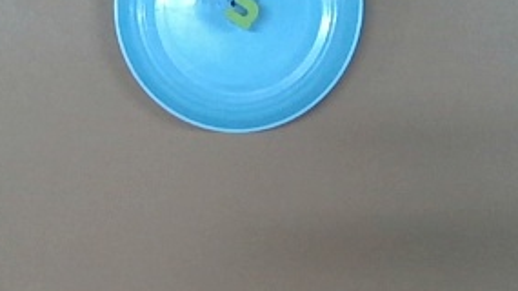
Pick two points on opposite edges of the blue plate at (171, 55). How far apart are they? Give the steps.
True size ~ 20.1 cm
Edge pixels: (113, 4), (362, 4)
Size in pixels = 362 - 113 = 249 px
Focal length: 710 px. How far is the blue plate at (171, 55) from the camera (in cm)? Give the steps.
Distance from the camera = focal length * true size / size in pixels = 710 * 20.1 / 249 = 57.3 cm
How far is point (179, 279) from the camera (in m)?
0.643
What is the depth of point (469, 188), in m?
0.616
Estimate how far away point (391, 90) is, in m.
0.601
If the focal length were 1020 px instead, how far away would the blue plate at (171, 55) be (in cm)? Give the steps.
Distance from the camera = focal length * true size / size in pixels = 1020 * 20.1 / 249 = 82.3 cm
